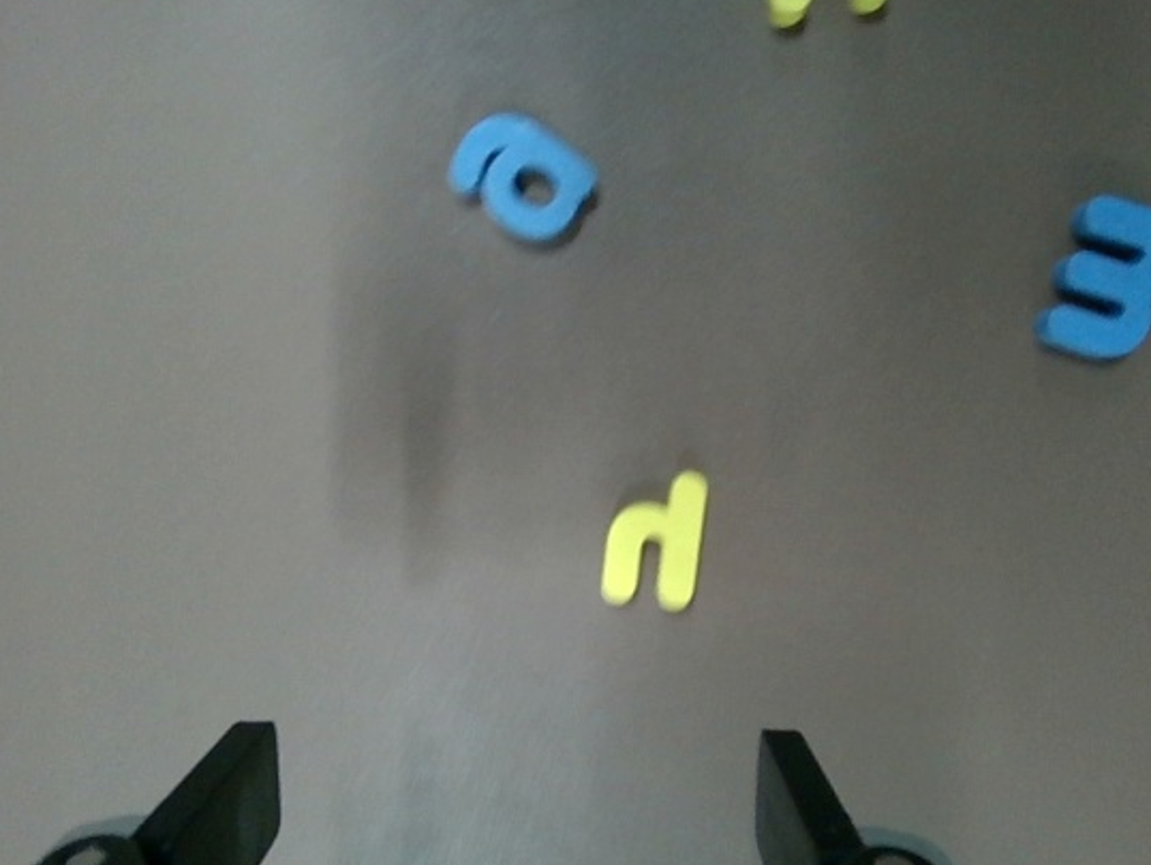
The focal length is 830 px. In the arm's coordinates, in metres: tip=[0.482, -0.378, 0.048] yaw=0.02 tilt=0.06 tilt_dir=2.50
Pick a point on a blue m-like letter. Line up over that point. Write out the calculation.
Blue m-like letter: pixel (1115, 277)
Where the gripper would land: (542, 681)
Offset right in the image ~ 0.143 m
Offset up in the image ~ 0.102 m
Image right, in the arm's axes = (cos(yaw), sin(yaw)) = (cos(0.02), sin(0.02)) = (1.000, 0.020)
Image up, in the arm's axes = (-sin(yaw), cos(yaw)) = (-0.020, 1.000)
Move = offset right * image right + offset up * image up = 0.143 * (1.000, 0.020) + 0.102 * (-0.020, 1.000) = (0.141, 0.105) m
New position = tip + move = (0.482, -0.378) + (0.141, 0.105) = (0.623, -0.273) m
Length of the move = sqrt(0.141**2 + 0.105**2) = 0.176 m
Lined up to begin with (within 0.02 m)? 0.176 >= 0.02, so no
